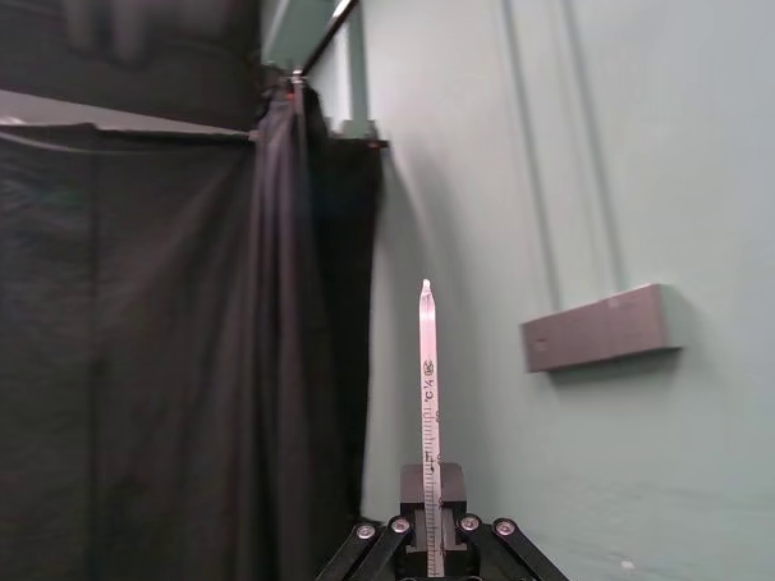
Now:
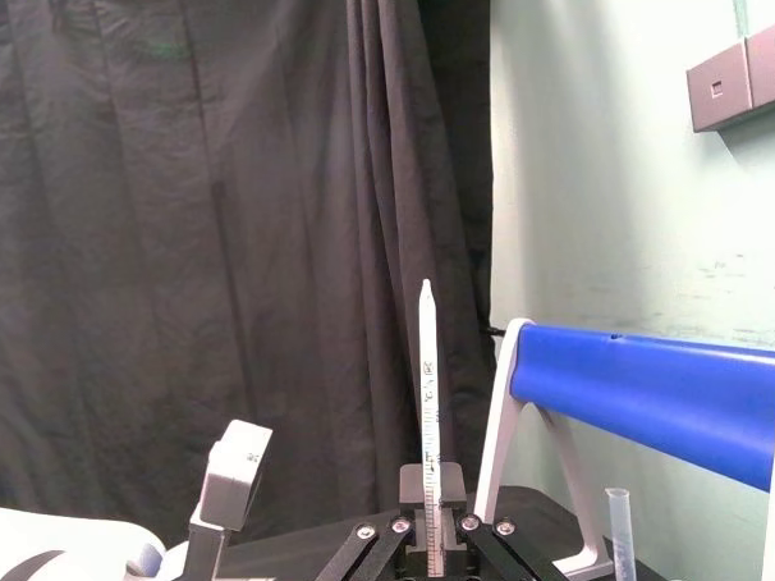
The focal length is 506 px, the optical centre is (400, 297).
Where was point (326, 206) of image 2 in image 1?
[209, 393]
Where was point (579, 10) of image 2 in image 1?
[445, 253]
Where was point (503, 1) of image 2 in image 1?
[386, 226]
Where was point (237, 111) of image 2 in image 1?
[131, 295]
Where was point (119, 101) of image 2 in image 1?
[4, 273]
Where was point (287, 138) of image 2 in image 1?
[178, 324]
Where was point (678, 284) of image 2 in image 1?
[522, 495]
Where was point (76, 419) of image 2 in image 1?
out of view
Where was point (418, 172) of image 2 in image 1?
[303, 378]
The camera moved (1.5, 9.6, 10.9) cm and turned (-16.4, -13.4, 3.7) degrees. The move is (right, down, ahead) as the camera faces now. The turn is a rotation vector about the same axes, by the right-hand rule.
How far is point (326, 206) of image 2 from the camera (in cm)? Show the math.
In image 1: (209, 393)
Lens distortion: small
Corrected for the turn = (209, 393) rotated by (16.4, 13.4, -3.7) degrees = (339, 253)
Disparity in y = 253 - 206 = 47 px
Pixels from centre = 253 - 297 = -44 px
Depth = (focal length · move down - pixels from centre · move ahead) / disparity = (506 · 9.6 - (-44) · 10.9) / 47 = (4857.6 - (-479.6)) / 47 = 5337.2 / 47 = 113.6 cm
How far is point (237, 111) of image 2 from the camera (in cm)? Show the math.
In image 1: (131, 295)
Lens distortion: small
Corrected for the turn = (131, 295) rotated by (16.4, 13.4, -3.7) degrees = (258, 166)
Disparity in y = 166 - 111 = 55 px
Pixels from centre = 166 - 297 = -131 px
Depth = (focal length · move down - pixels from centre · move ahead) / disparity = (506 · 9.6 - (-131) · 10.9) / 55 = (4857.6 - (-1427.9)) / 55 = 6285.5 / 55 = 114.3 cm
